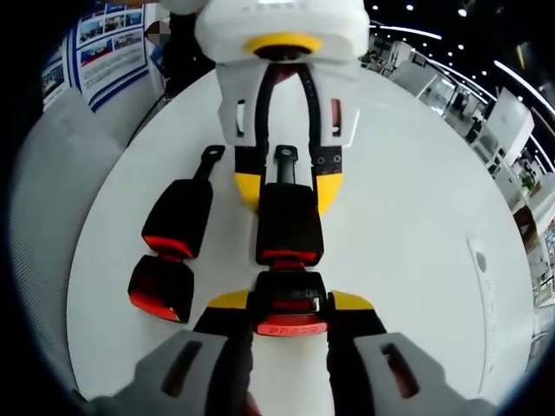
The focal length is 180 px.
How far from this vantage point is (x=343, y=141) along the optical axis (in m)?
0.116

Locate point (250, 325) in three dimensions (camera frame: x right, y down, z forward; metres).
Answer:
(-0.018, 0.059, 0.081)

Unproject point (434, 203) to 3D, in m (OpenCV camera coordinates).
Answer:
(0.230, -0.013, 0.210)

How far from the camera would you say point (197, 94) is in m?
0.364

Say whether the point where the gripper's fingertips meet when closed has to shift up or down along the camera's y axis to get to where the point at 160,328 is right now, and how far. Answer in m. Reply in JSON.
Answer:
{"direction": "down", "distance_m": 0.034}

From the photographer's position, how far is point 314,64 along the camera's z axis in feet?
0.262

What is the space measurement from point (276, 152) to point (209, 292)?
17.4 cm

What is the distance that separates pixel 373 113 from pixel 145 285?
51.0 cm

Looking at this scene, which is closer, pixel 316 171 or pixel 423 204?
pixel 316 171

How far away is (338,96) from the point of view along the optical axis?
0.316ft

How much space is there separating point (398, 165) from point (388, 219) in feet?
0.404

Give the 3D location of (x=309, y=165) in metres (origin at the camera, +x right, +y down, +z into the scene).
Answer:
(0.031, -0.057, 0.220)

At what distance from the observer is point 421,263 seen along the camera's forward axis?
15.4 centimetres

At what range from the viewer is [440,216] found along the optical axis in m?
0.196

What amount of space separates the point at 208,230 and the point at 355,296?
0.439 feet

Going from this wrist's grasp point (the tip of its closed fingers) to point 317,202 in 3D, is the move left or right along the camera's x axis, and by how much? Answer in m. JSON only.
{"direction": "right", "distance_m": 0.024}

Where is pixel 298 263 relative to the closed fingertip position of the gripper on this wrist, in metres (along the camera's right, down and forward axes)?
(0.007, -0.024, 0.004)

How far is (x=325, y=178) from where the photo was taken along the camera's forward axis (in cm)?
13.4

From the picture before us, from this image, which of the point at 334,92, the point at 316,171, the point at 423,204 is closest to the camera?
the point at 334,92

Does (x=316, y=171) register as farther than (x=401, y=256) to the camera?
No

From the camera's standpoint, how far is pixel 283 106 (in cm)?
32.4

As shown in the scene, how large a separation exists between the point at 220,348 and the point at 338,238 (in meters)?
0.140

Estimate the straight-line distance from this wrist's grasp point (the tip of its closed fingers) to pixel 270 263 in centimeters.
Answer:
2.9

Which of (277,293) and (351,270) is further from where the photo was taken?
(351,270)

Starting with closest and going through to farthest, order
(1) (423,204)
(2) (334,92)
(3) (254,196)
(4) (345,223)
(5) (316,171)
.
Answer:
(2) (334,92), (5) (316,171), (3) (254,196), (4) (345,223), (1) (423,204)

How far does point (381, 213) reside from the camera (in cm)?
18.8

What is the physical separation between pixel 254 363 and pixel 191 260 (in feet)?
0.329
